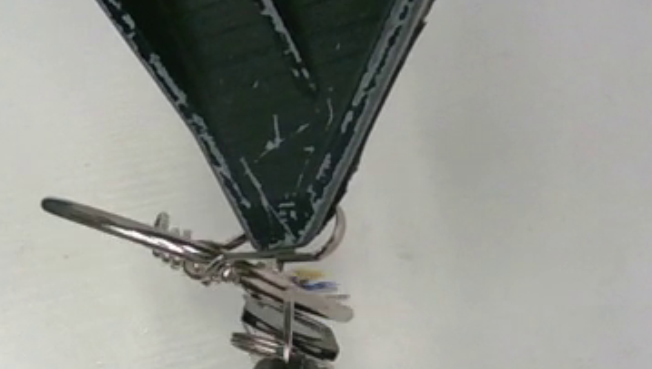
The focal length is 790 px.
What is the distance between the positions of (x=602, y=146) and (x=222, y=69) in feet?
1.060

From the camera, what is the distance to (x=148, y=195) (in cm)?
38.9

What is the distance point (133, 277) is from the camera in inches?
14.84

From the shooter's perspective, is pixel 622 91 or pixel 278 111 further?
pixel 622 91

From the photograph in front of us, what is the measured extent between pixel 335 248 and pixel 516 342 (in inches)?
4.05

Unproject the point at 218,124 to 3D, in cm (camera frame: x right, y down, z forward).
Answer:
(-1.9, -1.0, 14.3)

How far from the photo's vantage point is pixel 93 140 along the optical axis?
39.4 cm

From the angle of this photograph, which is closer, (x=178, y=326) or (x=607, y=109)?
(x=178, y=326)

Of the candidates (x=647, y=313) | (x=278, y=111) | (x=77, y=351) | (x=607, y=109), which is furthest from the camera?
(x=607, y=109)

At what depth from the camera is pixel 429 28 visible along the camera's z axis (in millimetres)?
428

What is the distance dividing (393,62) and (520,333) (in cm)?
28.6

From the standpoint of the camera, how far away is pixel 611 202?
410 mm

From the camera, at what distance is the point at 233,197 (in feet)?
0.493

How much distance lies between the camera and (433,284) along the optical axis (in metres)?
0.390

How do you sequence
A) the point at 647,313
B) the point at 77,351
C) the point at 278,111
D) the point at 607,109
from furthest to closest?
1. the point at 607,109
2. the point at 647,313
3. the point at 77,351
4. the point at 278,111

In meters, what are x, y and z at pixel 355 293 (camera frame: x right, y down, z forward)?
(0.014, 0.054, 0.385)

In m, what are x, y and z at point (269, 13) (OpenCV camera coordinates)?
(-0.009, -0.027, 0.128)

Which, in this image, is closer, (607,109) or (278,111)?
(278,111)

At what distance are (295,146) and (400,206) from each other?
262mm

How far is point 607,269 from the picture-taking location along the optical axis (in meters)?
0.400

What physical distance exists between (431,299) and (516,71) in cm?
13.0

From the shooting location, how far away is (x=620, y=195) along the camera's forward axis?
1.350 feet
